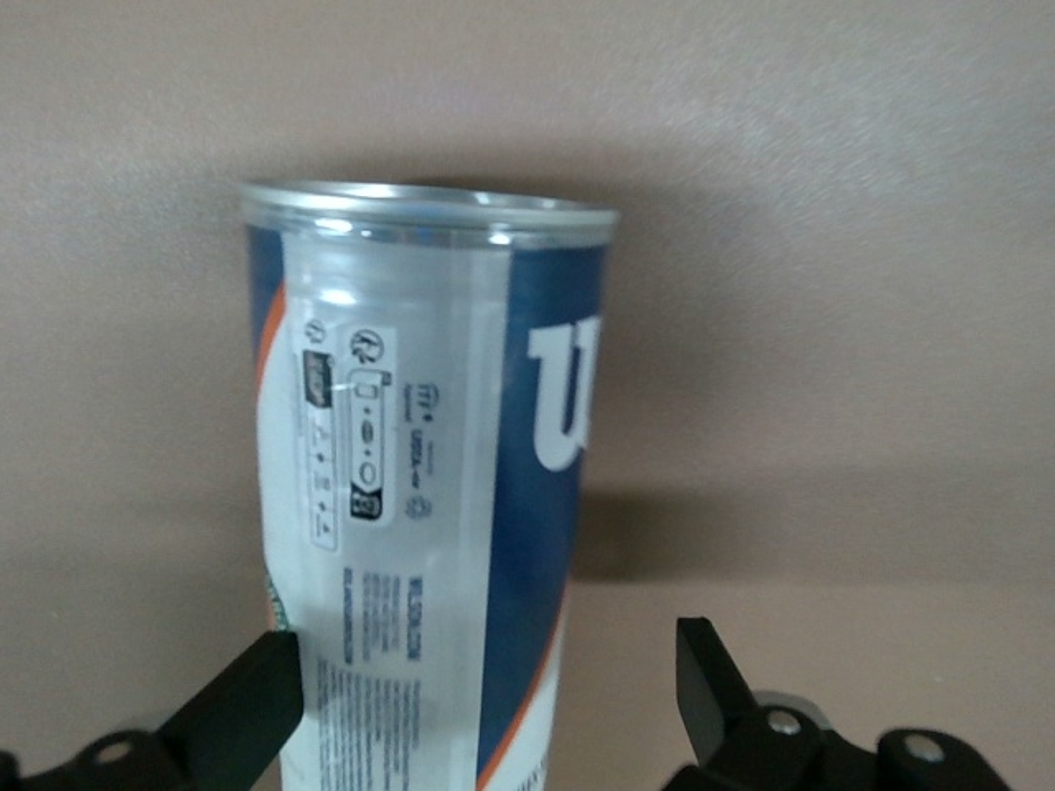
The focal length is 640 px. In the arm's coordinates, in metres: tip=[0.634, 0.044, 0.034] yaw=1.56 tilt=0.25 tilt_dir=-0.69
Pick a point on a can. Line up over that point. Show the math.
Can: pixel (426, 317)
Spot straight below the gripper: (489, 630)
Offset right in the image: about -0.003 m
Offset up in the image: about 0.086 m
Image right, in the arm's axes = (cos(yaw), sin(yaw)) = (cos(1.56), sin(1.56)) = (0.011, 1.000)
Image up, in the arm's axes = (-sin(yaw), cos(yaw)) = (-1.000, 0.011)
Move = offset right * image right + offset up * image up = -0.003 * (0.011, 1.000) + 0.086 * (-1.000, 0.011) = (-0.086, -0.002) m
New position = tip + move = (0.634, 0.044) + (-0.086, -0.002) = (0.548, 0.042) m
Length of the move = sqrt((-0.086)^2 + (-0.002)^2) = 0.086 m
Lined up already (within 0.02 m)? 0.086 >= 0.02, so no
